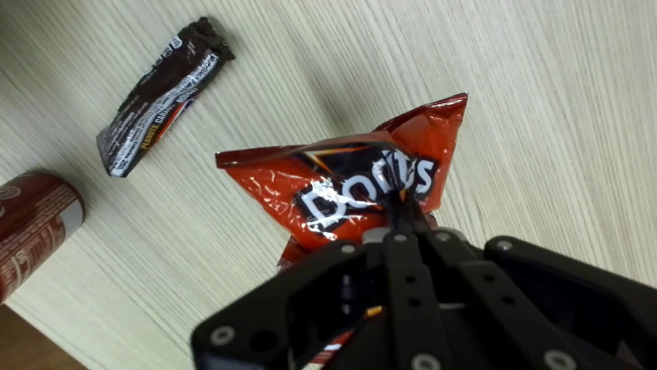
Based on this photo, what's the distance between the dark-wrapped candy bar at column 161, row 100 and point column 311, row 276?
19.2 cm
Based on this photo, what's the distance between point column 457, row 247 and the dark red soda can at column 38, row 232?
26.1 cm
Based on this photo, what's the distance between point column 183, row 267 and point column 226, row 268?
3.7 cm
Based on this photo, what's the distance between point column 241, row 137 and point column 324, row 27?
10.0 cm
